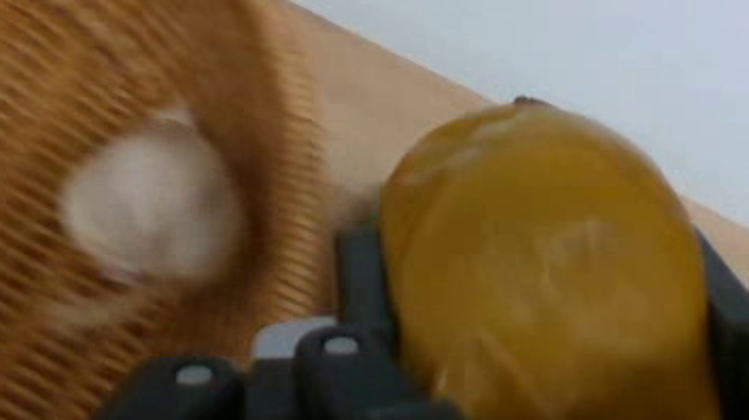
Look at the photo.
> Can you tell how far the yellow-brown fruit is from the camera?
6.2 inches.
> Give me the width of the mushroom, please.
1.6 inches.
